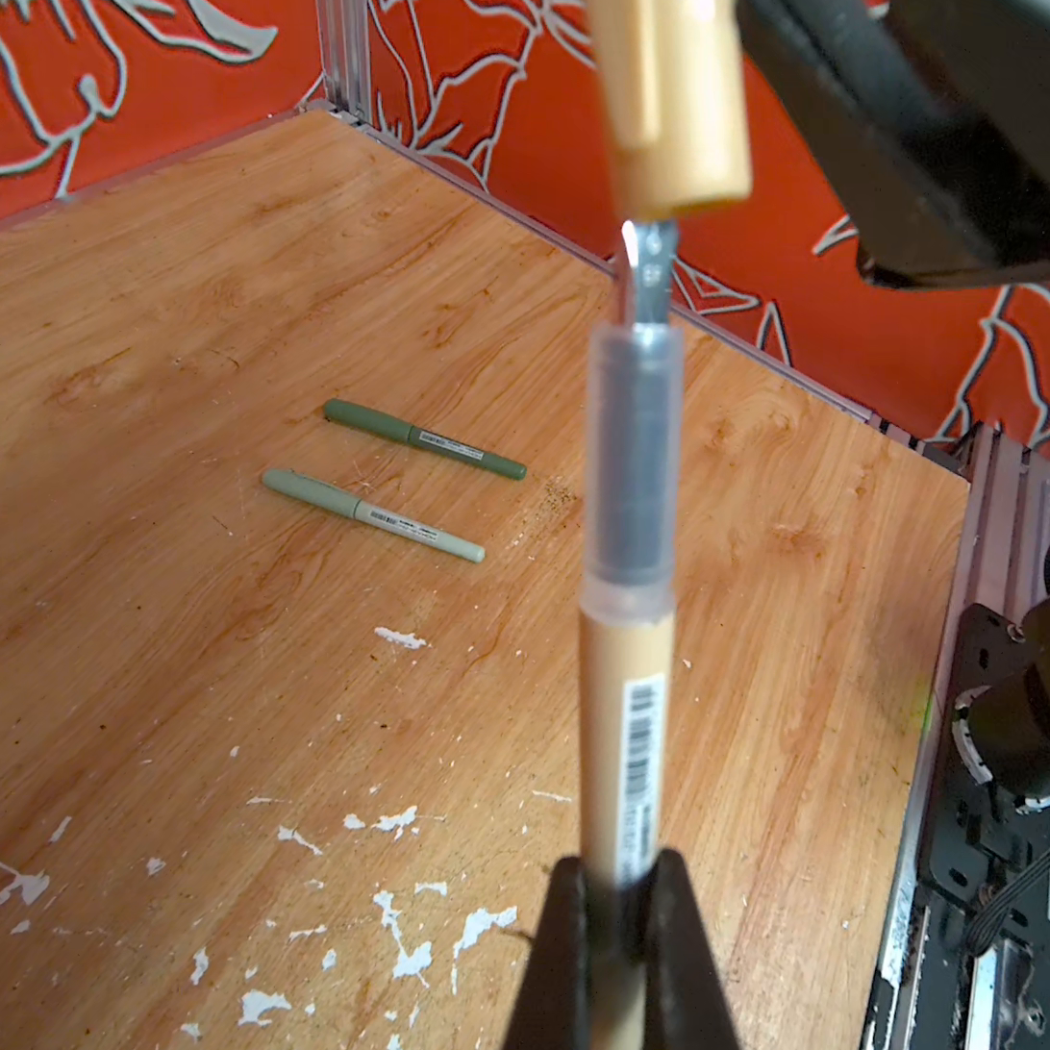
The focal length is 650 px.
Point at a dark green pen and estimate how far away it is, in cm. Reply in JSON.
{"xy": [352, 414], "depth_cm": 43.3}
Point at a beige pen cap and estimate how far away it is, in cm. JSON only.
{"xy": [660, 10], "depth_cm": 5.4}
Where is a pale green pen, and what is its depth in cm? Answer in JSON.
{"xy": [287, 483], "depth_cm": 39.3}
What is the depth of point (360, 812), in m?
0.31
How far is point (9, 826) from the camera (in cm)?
27.7
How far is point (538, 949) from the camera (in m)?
0.08
